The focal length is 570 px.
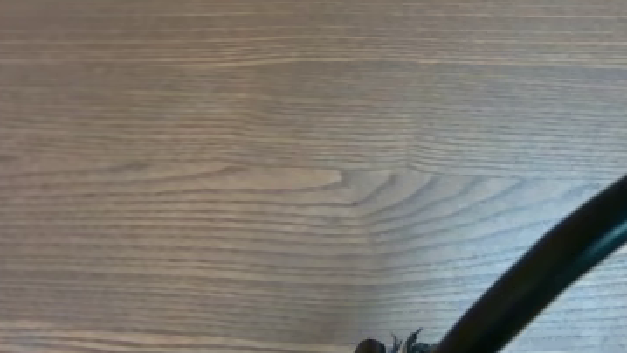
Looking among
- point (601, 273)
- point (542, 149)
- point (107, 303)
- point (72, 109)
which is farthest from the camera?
point (72, 109)

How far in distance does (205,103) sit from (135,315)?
16.3 centimetres

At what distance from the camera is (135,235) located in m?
0.440

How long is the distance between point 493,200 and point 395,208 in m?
0.071

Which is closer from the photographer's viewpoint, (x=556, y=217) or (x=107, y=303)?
(x=556, y=217)

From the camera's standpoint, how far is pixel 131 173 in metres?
0.454

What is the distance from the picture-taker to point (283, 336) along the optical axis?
1.310 feet

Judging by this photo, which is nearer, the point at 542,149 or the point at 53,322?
the point at 542,149

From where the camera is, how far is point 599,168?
38.8cm

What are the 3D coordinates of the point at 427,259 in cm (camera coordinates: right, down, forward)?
(8.1, 5.9, 39.5)

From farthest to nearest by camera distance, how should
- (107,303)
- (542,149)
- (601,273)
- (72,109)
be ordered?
(72,109) → (107,303) → (542,149) → (601,273)

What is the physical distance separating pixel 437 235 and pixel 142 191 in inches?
8.74

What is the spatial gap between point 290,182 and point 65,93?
0.655 feet

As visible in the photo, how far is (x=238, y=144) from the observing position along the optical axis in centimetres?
44.5

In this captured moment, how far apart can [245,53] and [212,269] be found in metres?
0.172

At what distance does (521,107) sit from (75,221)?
0.343m

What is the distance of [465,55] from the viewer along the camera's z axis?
43.1 cm

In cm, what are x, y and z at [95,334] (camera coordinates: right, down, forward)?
(-15.0, 11.0, 42.5)

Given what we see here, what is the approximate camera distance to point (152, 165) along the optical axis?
45.3cm

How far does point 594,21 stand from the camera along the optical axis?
41.9cm

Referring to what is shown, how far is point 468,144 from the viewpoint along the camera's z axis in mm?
411

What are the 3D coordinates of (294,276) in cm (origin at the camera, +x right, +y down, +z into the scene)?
(-1.2, 7.1, 40.9)

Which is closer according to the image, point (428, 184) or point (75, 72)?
point (428, 184)
